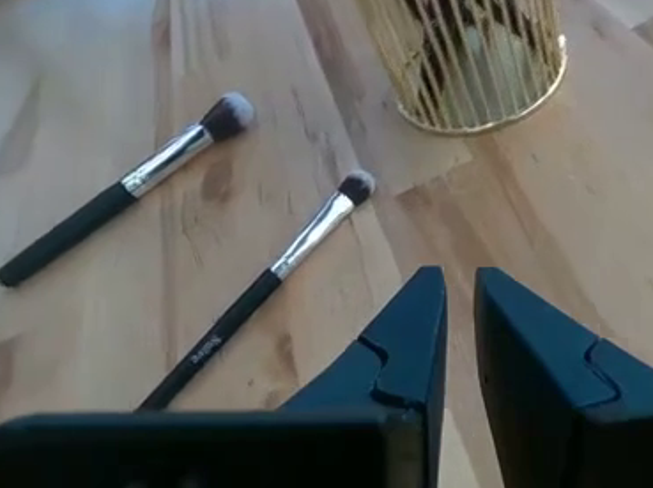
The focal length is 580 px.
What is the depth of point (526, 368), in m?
0.075
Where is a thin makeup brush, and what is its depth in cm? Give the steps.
Position in the image: (227, 121)
Edges: (8, 286), (247, 103)
Span in the image = √((247 − 8)² + (286 − 103)²) = 301 px
Physical span ≈ 14.1 cm
Distance = focal length × physical span / span in the image = 580 × 14.1 / 301 = 27.2 cm
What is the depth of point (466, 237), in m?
0.209
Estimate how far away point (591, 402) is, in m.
0.061
